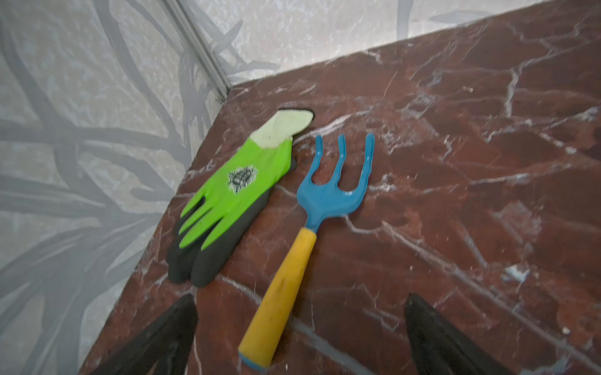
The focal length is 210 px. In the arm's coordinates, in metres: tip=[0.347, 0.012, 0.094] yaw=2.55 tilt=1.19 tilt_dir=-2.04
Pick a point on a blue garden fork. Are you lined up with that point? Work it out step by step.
Blue garden fork: pixel (328, 197)
Going straight down, the gripper lands at: (331, 336)
Gap right in the image ≈ 0.011 m
Gap up in the image ≈ 0.111 m
Image right, in the arm's axes = (cos(yaw), sin(yaw)) = (cos(2.55), sin(2.55)) = (-0.830, 0.558)
Image up, in the arm's axes = (-sin(yaw), cos(yaw)) = (-0.558, -0.830)
Move = gap right × image right + gap up × image up = 0.011 × (-0.830, 0.558) + 0.111 × (-0.558, -0.830) = (-0.071, -0.086) m
Target = tip + move = (0.347, 0.012) + (-0.071, -0.086) = (0.276, -0.074) m
Length of the move = √((-0.071)² + (-0.086)²) = 0.112 m
Lined up (within 0.02 m)? 0.112 ≥ 0.02, so no
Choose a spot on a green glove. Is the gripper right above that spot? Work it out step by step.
Green glove: pixel (240, 191)
Going straight down, the gripper lands at: (331, 336)
Gap right in the image ≈ -0.090 m
Gap up in the image ≈ 0.136 m
Image right, in the arm's axes = (cos(yaw), sin(yaw)) = (cos(2.55), sin(2.55)) = (-0.830, 0.558)
Image up, in the arm's axes = (-sin(yaw), cos(yaw)) = (-0.558, -0.830)
Move = gap right × image right + gap up × image up = -0.090 × (-0.830, 0.558) + 0.136 × (-0.558, -0.830) = (-0.001, -0.163) m
Target = tip + move = (0.347, 0.012) + (-0.001, -0.163) = (0.346, -0.151) m
Length of the move = √((-0.001)² + (-0.163)²) = 0.163 m
Lined up (within 0.02 m)? 0.163 ≥ 0.02, so no
